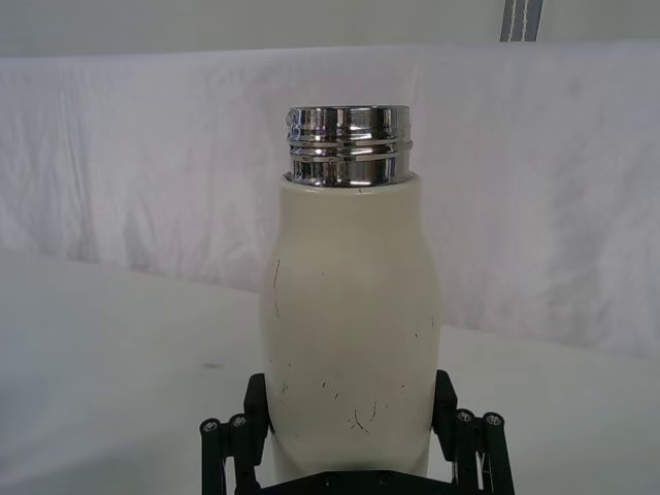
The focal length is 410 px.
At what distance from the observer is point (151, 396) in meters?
0.341

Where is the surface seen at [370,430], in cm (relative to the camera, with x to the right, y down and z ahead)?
(1.3, 6.2, 14.1)

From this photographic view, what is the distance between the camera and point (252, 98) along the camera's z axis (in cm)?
53.3

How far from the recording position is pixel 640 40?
0.400m

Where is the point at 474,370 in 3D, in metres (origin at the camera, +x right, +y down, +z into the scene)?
(0.134, 0.111, 0.383)

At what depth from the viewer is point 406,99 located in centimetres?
46.9

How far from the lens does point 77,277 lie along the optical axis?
0.586 metres

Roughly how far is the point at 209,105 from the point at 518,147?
400 mm

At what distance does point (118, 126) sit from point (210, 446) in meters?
0.616

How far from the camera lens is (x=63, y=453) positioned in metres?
0.283

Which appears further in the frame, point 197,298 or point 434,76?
point 197,298

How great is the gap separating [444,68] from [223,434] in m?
0.438

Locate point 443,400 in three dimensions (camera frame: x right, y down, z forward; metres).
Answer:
(0.043, 0.057, 0.156)

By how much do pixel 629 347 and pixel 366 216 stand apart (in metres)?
0.495

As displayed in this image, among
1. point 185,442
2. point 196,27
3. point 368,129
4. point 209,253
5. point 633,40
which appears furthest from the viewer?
point 196,27

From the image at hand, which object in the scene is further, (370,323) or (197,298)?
(197,298)

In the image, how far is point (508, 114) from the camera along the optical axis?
1.448ft

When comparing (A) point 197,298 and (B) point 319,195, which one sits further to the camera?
(A) point 197,298

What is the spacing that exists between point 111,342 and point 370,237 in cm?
39.5

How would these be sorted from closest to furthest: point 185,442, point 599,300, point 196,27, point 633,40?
point 185,442 → point 633,40 → point 599,300 → point 196,27

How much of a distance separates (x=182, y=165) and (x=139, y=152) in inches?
3.11

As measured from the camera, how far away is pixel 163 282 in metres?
0.579

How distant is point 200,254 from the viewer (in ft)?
2.087
